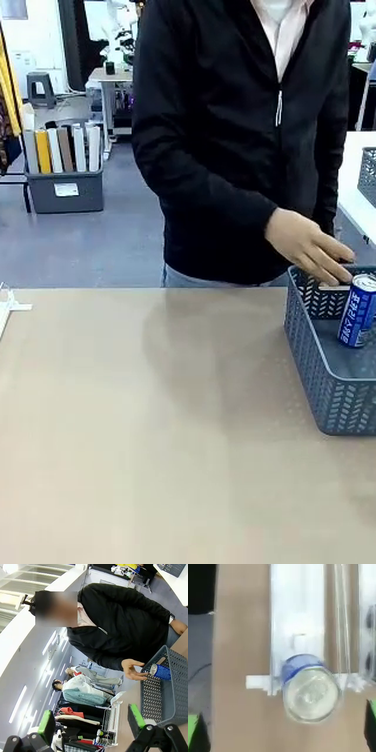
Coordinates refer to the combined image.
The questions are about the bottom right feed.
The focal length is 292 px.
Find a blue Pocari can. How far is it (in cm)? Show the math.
Position in the image: (311, 690)
Opposite edges: (282, 691), (338, 685)
Apparent span = sqrt((338 - 282)**2 + (691 - 685)**2) = 56 px
Real span ~ 4.8 cm
Depth = focal length * real span / apparent span = 292 * 4.8 / 56 = 25.0 cm
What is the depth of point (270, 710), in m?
0.390
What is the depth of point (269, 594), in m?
0.384
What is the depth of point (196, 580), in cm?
87.9
